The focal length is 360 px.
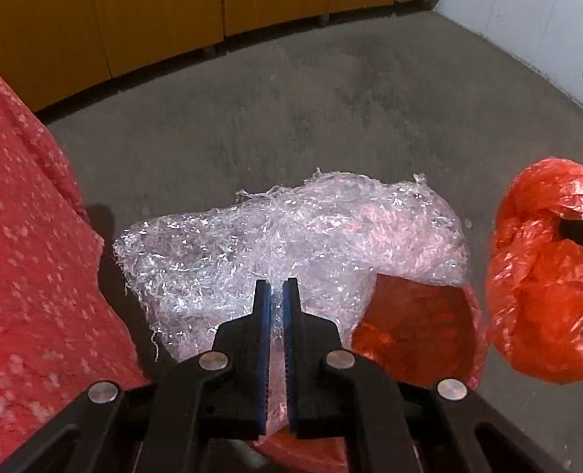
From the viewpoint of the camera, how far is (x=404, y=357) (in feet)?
1.41

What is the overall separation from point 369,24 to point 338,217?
4.602 feet

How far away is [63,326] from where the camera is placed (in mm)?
217

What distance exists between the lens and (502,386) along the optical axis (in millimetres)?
533

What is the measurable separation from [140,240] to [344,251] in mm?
85

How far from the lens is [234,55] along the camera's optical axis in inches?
41.35

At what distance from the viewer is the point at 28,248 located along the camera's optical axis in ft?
0.74

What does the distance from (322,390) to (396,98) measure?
1.03m

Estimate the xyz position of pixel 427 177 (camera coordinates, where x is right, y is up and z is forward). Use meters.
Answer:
(0.323, 0.135, 0.793)

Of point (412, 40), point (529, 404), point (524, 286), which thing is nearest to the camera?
point (524, 286)

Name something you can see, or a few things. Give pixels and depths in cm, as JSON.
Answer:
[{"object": "red bin", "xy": [418, 328], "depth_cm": 41.6}, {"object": "orange bag", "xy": [546, 287], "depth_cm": 12.4}]

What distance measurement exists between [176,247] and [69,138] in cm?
93.0

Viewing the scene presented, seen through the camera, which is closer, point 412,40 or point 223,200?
point 223,200

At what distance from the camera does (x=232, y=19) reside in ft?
3.13

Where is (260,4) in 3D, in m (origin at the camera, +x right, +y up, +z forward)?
(-0.095, 0.733, 0.962)

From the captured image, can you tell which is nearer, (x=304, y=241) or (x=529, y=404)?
(x=304, y=241)

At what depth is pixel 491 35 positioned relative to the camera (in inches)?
49.60

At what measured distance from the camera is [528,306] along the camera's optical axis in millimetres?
123
